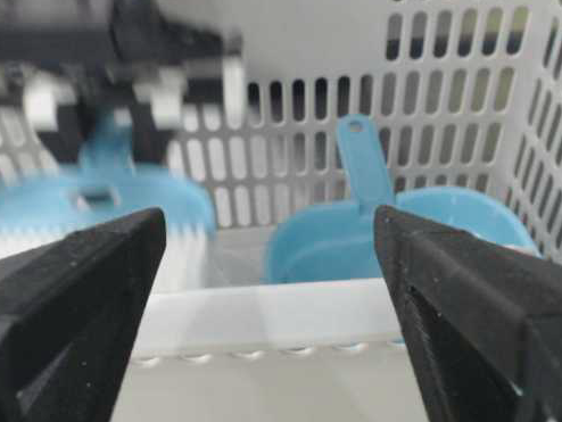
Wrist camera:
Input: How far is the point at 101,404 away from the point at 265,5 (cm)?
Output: 38.1 cm
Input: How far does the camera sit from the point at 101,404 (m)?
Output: 0.120 m
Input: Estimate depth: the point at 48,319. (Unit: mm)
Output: 94 mm
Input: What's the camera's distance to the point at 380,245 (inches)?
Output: 6.0 in
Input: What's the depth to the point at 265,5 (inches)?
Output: 18.3 in
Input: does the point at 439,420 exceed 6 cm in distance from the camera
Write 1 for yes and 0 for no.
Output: 1
